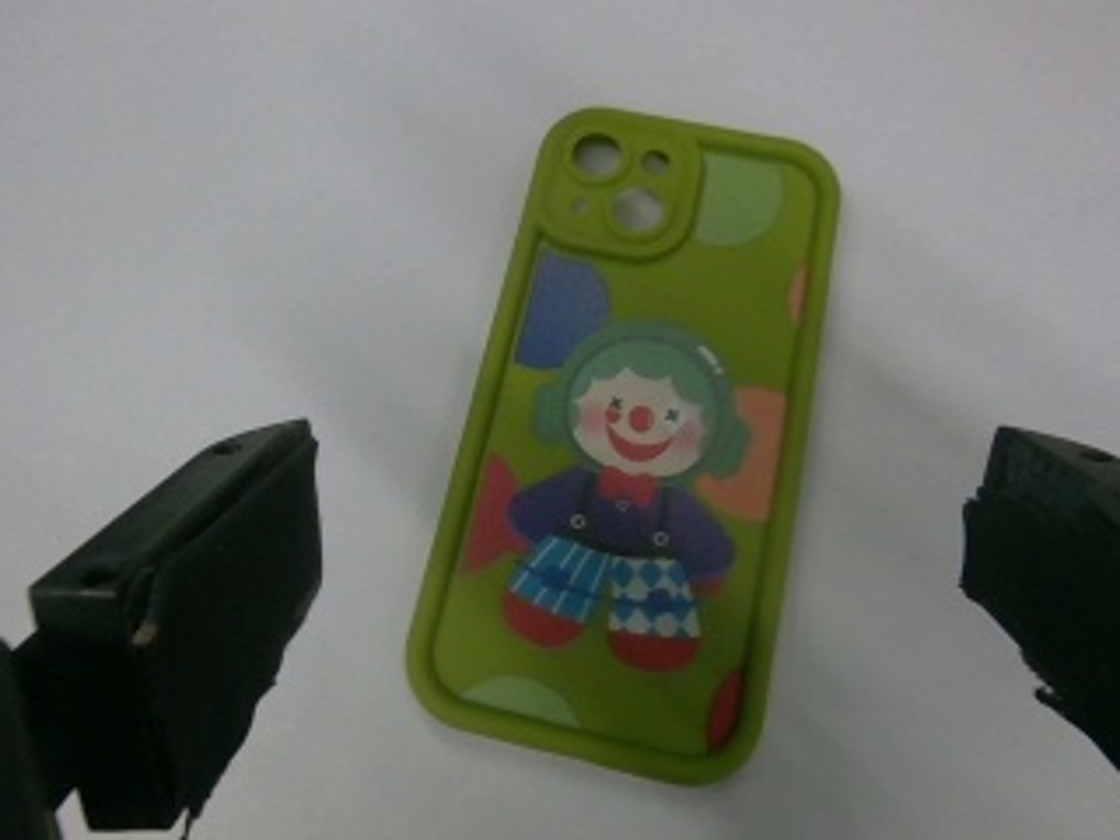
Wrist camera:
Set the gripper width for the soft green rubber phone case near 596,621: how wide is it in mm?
Approximately 74 millimeters.
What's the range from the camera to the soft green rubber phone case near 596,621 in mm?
Approximately 160 millimeters.
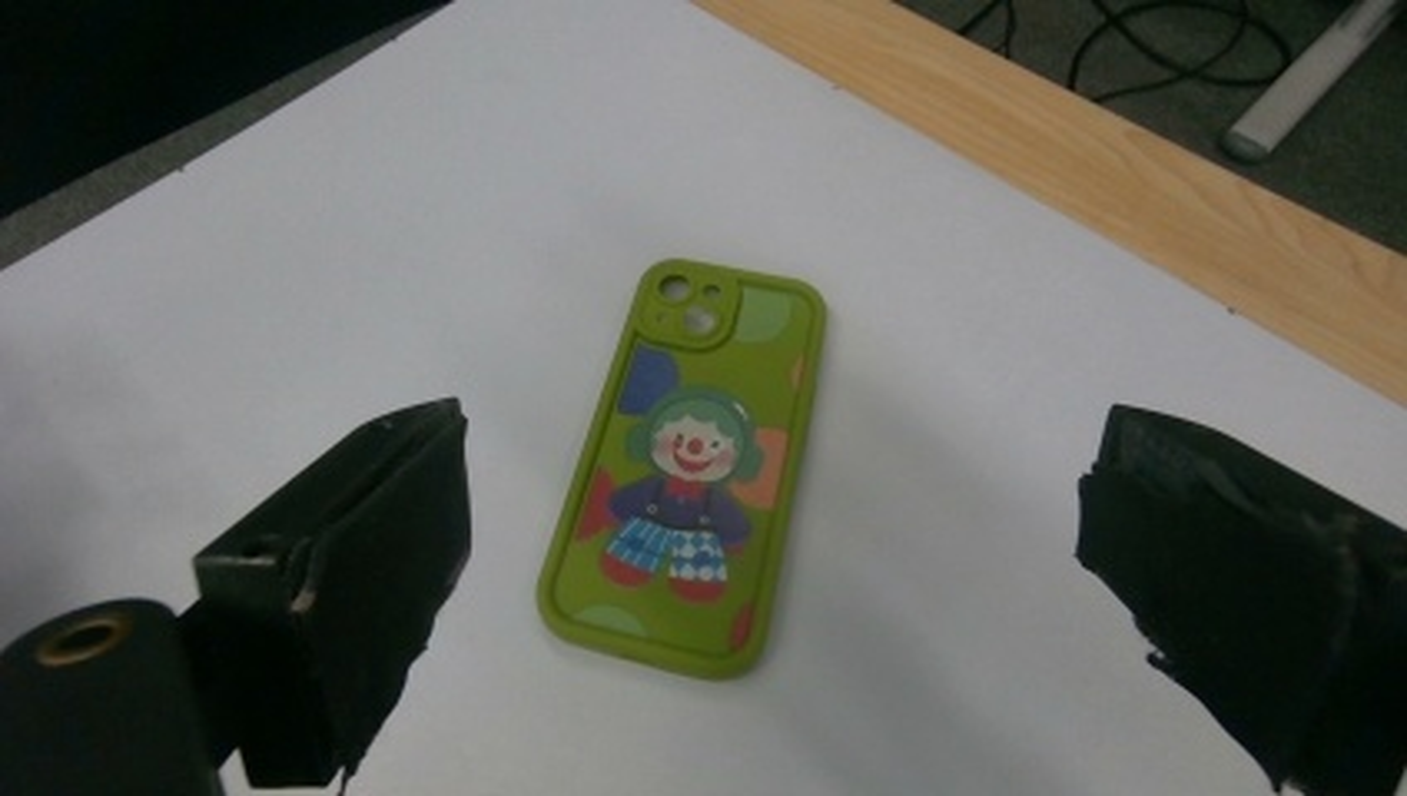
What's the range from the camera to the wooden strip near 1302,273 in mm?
Approximately 318 millimeters.
